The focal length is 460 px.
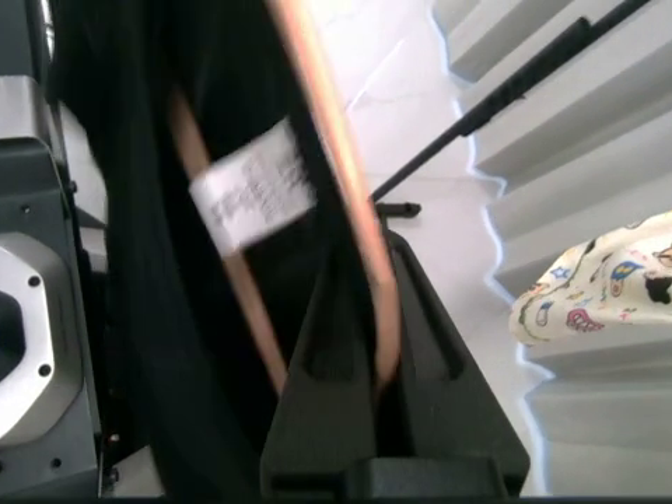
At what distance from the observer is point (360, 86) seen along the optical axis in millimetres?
1379

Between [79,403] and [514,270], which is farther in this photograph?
[514,270]

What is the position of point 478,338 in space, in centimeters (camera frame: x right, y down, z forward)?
(41.2, 25.0, 131.0)

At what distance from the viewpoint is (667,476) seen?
93.4cm

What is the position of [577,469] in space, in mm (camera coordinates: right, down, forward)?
(597, 538, 1104)

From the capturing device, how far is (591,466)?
3.527 ft

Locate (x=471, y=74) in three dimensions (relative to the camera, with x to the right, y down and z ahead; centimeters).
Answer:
(44.2, -58.1, 147.0)

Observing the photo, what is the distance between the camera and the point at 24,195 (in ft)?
1.062

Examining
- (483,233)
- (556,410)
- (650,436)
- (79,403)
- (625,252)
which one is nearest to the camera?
(79,403)

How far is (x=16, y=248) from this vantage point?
304 mm

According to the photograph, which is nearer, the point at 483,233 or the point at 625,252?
the point at 625,252

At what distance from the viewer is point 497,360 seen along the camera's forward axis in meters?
1.313

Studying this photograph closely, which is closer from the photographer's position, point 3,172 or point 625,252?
point 3,172

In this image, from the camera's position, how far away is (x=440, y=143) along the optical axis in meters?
0.921

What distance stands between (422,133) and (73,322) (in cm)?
128.2

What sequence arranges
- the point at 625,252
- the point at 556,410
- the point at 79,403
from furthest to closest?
the point at 556,410 > the point at 625,252 > the point at 79,403

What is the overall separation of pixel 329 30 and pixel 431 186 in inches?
22.92

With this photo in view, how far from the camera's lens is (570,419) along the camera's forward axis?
44.59 inches

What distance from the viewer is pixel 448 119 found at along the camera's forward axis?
4.868 feet

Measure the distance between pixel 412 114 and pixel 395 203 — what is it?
13.45 inches

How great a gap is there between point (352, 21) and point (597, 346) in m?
1.181

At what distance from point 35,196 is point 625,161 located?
46.84 inches

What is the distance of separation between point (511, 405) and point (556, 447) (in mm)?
158
